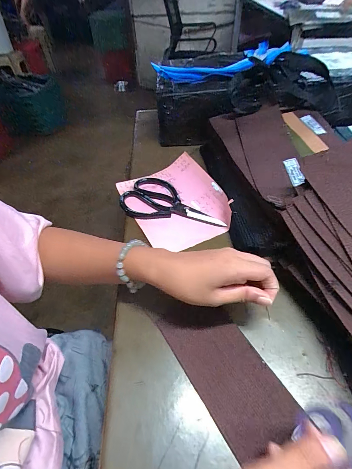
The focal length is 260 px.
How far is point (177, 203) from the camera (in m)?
0.451
